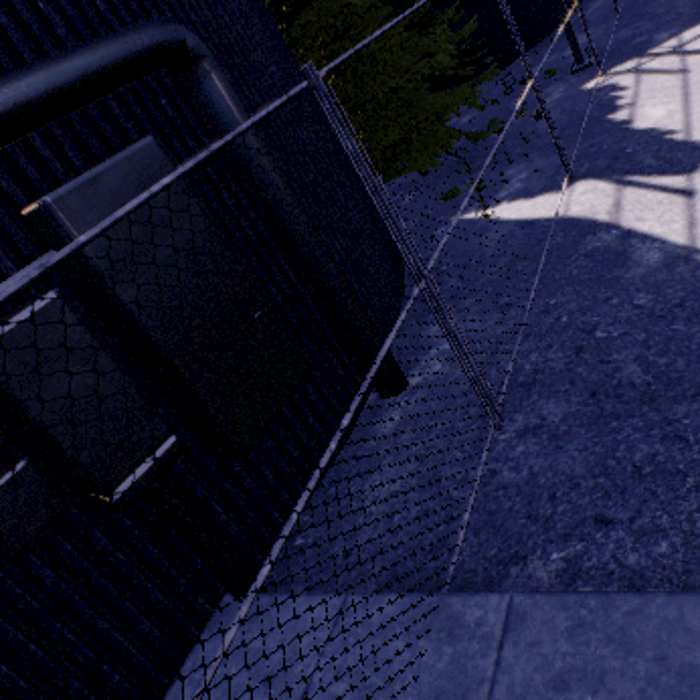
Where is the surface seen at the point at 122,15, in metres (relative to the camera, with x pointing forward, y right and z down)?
(5.39, -1.84, -2.72)

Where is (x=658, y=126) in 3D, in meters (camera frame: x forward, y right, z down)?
(9.72, 4.76, -3.43)

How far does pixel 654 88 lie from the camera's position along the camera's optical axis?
1126cm

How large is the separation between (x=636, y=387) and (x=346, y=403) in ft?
9.16

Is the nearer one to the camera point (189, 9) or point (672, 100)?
point (189, 9)

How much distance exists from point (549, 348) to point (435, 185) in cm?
736

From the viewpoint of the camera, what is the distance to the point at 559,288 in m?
6.80

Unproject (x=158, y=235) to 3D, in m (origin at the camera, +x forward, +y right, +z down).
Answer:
(4.88, -1.40, -0.84)

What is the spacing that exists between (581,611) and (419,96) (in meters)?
11.2

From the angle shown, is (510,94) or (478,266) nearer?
(478,266)

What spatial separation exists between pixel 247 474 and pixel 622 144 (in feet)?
24.9

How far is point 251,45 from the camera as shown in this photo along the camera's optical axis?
7.16 metres

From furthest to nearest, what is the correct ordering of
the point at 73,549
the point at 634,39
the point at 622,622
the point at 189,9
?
the point at 634,39
the point at 189,9
the point at 73,549
the point at 622,622

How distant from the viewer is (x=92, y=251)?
445 centimetres

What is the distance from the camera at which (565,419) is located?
5.15 meters

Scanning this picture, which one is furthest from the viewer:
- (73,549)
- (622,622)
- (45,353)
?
(73,549)

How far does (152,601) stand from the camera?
486 centimetres

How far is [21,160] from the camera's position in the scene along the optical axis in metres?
4.49

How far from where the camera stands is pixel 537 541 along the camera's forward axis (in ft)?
13.9

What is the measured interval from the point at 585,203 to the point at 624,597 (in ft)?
19.8

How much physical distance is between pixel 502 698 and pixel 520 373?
3.13m

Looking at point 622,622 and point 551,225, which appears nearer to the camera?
point 622,622

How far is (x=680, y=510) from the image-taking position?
12.6ft
